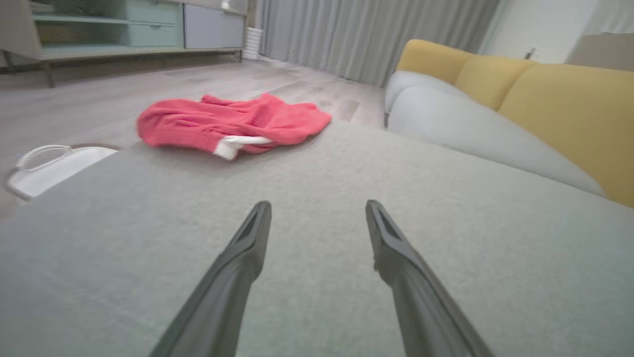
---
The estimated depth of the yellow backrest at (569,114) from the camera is 90.7cm.
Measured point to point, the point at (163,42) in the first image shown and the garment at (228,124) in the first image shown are 207.0cm apart.
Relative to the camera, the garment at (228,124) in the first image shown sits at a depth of 25.8cm.
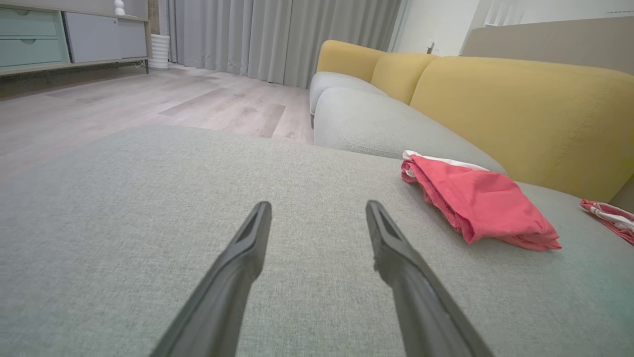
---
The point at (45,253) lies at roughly 17.0cm from the camera.
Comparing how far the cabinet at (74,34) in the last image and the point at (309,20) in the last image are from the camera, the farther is the point at (309,20) in the last image.
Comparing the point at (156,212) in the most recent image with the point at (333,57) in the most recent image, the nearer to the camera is the point at (156,212) in the most recent image.
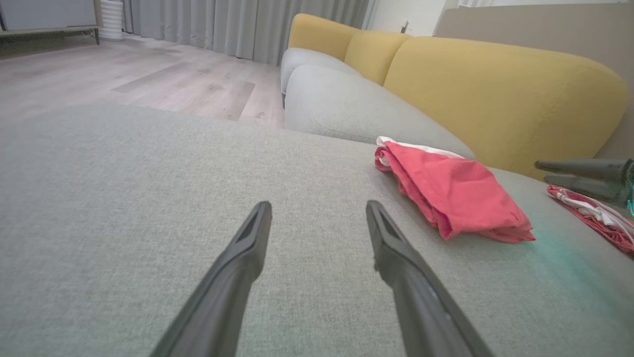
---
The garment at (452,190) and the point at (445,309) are 24.3cm apart.
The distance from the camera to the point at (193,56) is 259.4cm.
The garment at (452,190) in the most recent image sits 27.0cm from the camera.
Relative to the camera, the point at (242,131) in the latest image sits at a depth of 36.9cm.
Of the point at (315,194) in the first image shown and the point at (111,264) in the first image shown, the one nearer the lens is the point at (111,264) in the first image shown.
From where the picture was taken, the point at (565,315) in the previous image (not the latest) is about 20.9cm away.
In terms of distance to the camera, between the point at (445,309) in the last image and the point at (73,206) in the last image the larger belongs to the point at (73,206) in the last image.
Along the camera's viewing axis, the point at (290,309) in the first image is 15.6cm out.
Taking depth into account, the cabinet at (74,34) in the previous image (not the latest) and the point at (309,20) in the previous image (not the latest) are 253.8cm apart.
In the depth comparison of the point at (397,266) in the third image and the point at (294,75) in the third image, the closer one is the point at (397,266) in the third image.
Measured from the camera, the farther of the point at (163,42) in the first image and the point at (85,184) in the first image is the point at (163,42) in the first image.
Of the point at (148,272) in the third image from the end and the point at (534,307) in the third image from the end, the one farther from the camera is the point at (534,307) in the third image from the end.
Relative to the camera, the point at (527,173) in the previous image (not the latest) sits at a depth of 72.8cm.
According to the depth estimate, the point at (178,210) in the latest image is 20.0cm from the camera.
